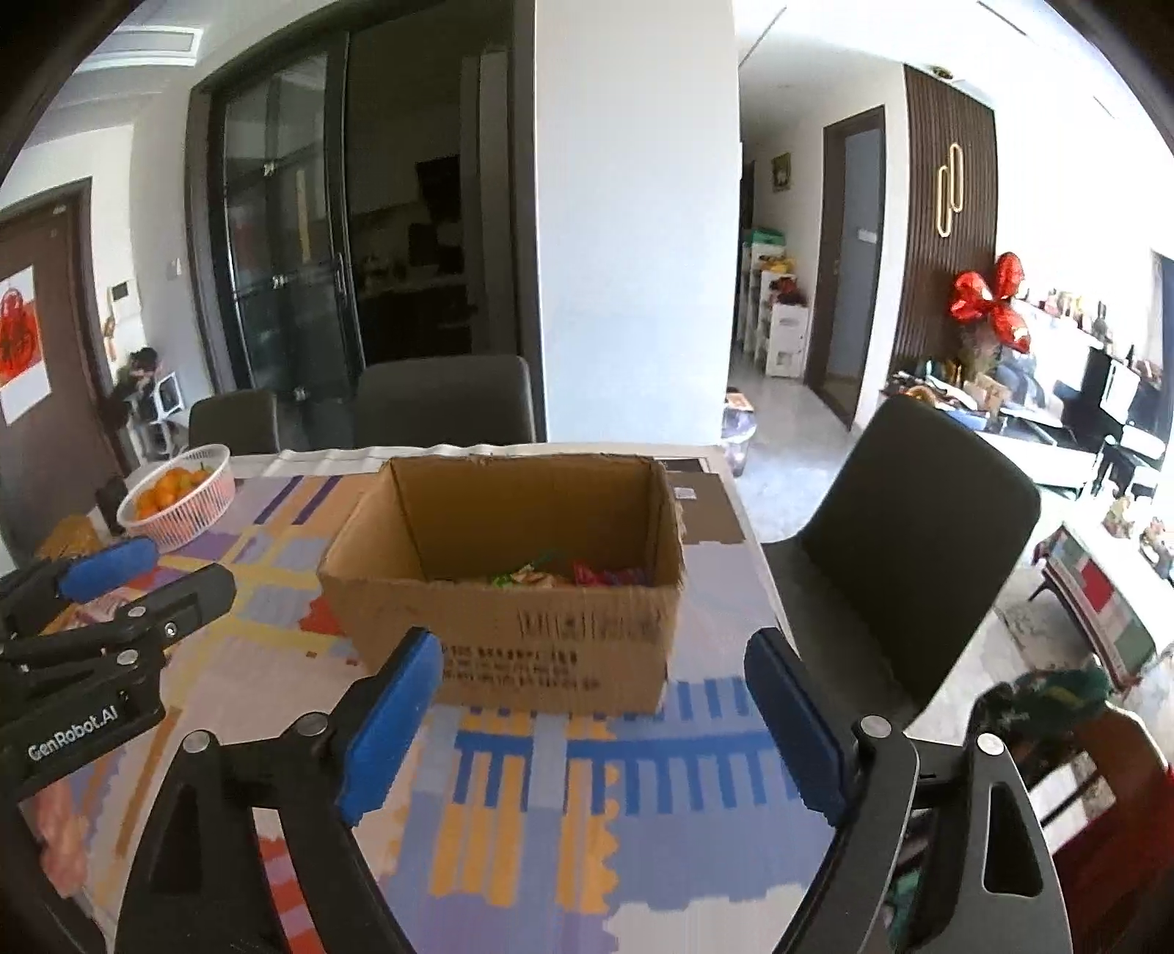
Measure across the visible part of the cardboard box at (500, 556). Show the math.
True size ~ 19.9 cm
Opposite edges: (497, 707), (503, 457)
Size in pixels = sqrt((503 - 497)**2 + (707 - 457)**2) = 250 px
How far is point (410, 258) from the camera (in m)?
2.79
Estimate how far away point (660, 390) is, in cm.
143.7
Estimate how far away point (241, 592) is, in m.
0.42
